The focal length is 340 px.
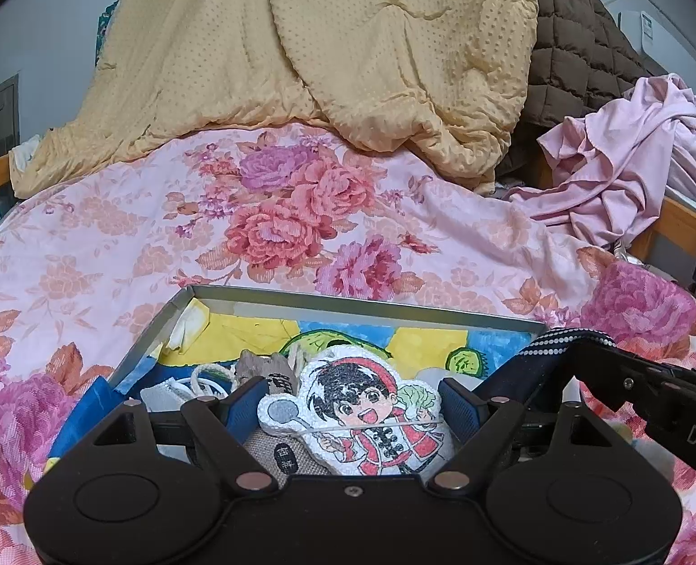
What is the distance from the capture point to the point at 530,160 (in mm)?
602

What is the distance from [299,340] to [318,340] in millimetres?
16

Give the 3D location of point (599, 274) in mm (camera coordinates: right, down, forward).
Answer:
(276, -13, 297)

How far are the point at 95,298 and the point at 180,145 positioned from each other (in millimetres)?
377

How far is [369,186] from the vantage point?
0.516 metres

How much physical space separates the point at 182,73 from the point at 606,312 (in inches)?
33.62

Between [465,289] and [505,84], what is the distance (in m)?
0.460

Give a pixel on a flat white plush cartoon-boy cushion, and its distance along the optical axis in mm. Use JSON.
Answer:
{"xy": [364, 411], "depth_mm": 126}

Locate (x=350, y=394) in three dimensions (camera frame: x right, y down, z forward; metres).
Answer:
(0.001, 0.046, 0.132)

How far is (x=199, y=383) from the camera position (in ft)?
0.650

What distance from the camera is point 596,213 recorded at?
381mm

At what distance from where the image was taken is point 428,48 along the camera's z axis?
2.175ft

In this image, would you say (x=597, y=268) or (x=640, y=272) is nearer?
(x=640, y=272)

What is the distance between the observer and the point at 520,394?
0.490 feet

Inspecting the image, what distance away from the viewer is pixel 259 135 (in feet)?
1.874

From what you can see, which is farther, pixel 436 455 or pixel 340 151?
pixel 340 151

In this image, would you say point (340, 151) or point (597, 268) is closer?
point (597, 268)

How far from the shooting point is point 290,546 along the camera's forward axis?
0.041m

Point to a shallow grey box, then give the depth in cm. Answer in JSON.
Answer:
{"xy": [350, 302], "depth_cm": 30.3}
